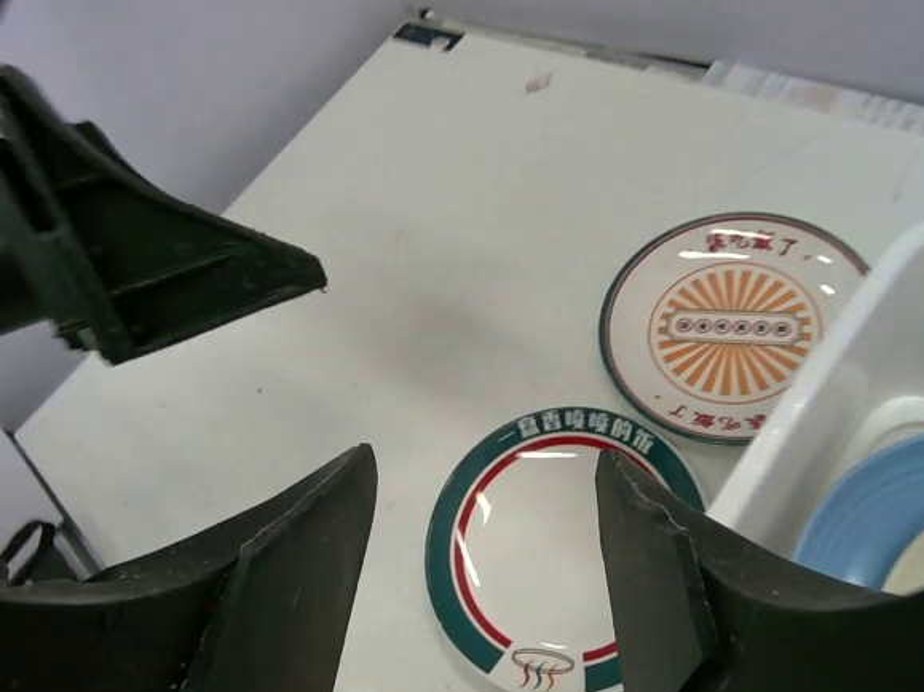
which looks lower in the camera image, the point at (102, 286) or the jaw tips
The jaw tips.
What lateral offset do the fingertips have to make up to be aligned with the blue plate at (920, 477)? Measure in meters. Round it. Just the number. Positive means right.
0.21
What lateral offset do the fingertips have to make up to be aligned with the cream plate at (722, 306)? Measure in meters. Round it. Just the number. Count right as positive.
0.17
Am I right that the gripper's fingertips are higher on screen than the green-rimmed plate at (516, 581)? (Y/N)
Y.
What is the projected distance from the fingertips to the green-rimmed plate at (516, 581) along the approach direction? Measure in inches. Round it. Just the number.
4
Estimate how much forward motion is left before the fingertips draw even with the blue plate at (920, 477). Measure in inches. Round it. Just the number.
3
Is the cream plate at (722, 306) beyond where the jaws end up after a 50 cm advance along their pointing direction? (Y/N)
N.
